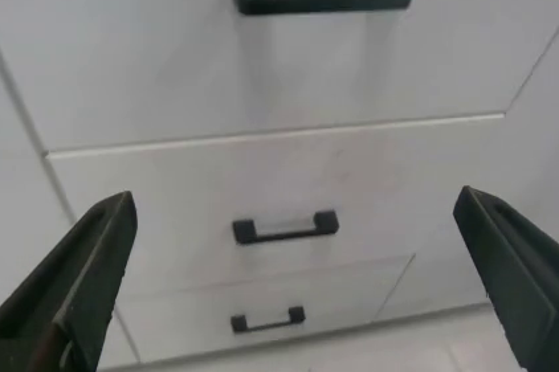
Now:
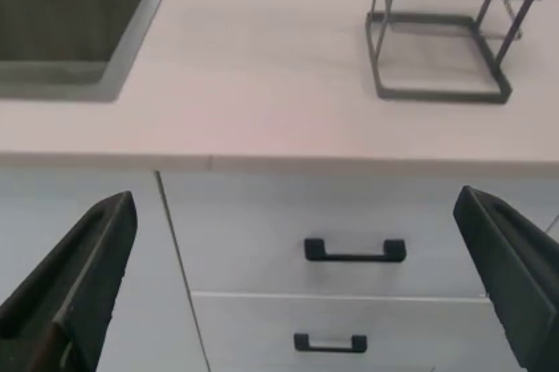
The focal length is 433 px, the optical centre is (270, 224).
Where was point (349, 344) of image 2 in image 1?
[310, 230]
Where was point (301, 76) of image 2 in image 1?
out of view
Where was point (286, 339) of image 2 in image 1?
[223, 233]
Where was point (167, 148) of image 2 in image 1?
out of view
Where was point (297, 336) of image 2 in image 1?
[238, 223]
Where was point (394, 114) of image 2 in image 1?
out of view
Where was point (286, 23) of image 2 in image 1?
out of view
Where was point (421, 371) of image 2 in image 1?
[399, 262]
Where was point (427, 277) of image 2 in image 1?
[427, 67]
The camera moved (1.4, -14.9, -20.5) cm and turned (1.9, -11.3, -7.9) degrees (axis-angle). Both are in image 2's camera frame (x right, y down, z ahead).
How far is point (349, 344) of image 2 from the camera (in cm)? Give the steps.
Same point in image 1: (310, 230)
Lens distortion: small
Corrected for the turn = (310, 230) rotated by (-1.9, 11.3, 7.9) degrees = (396, 257)
Parallax in y = 257 − 344 = -87 px
Pixels from centre = 257 − 224 = 33 px
Depth = (focal length × move down − pixels from centre × move ahead) ÷ parallax = (433 × (-14.9) − 33 × (-20.5)) ÷ (-87) = (-6451.7 − (-676.5)) ÷ (-87) = -5775.2 ÷ (-87) = 66.4 cm
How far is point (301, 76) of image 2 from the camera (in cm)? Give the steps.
Same point in image 1: out of view, so can't triangulate
Depth by eye ≈ 43.0 cm
